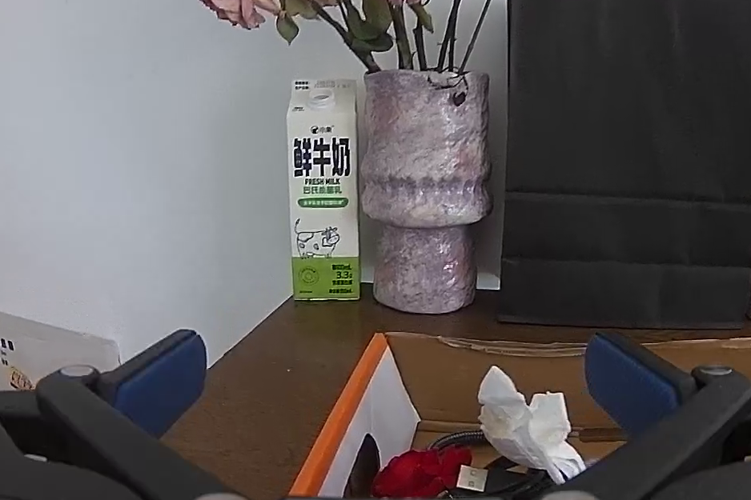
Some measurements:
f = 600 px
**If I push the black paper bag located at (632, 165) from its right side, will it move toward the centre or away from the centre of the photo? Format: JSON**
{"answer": "toward the centre"}

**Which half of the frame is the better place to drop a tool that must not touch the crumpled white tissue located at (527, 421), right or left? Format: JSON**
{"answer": "left"}

